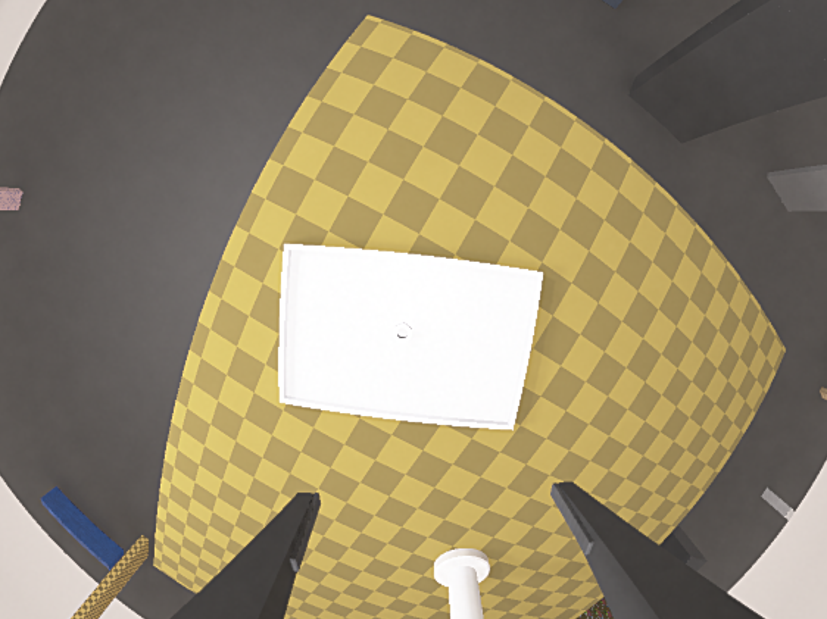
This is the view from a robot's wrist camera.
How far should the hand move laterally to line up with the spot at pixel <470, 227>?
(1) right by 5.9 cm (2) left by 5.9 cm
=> 1
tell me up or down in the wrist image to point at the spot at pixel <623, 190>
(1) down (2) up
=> 2
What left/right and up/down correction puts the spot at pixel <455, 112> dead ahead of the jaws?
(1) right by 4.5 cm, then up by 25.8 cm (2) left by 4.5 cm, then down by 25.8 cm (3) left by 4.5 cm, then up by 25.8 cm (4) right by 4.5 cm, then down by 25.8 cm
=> 1
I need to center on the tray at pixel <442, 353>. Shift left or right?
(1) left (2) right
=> 2
